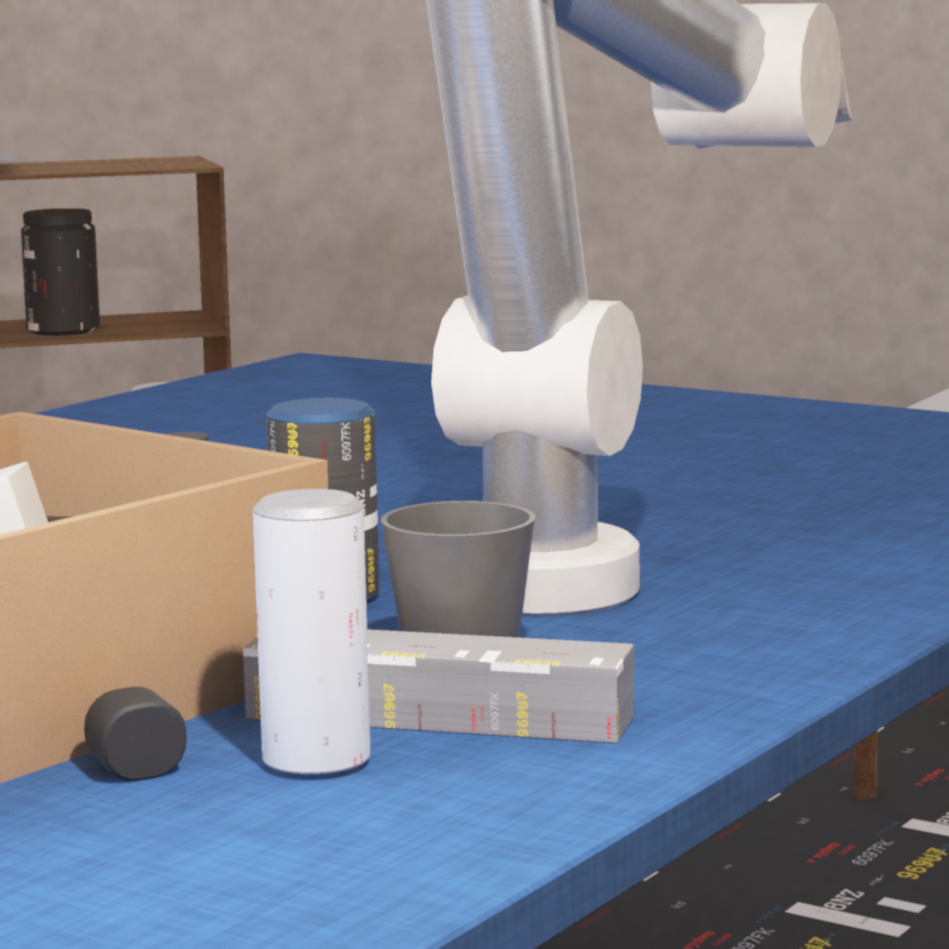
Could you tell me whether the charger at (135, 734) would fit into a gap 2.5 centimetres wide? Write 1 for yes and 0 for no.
0
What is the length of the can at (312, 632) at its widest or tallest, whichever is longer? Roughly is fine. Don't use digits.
Fourteen centimetres.
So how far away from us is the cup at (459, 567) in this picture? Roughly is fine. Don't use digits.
One hundred twenty-seven centimetres.
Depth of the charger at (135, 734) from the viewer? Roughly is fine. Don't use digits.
One hundred sixteen centimetres.
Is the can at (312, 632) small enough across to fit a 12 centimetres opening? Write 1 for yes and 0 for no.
1
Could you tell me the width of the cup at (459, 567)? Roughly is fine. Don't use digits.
Eight centimetres.
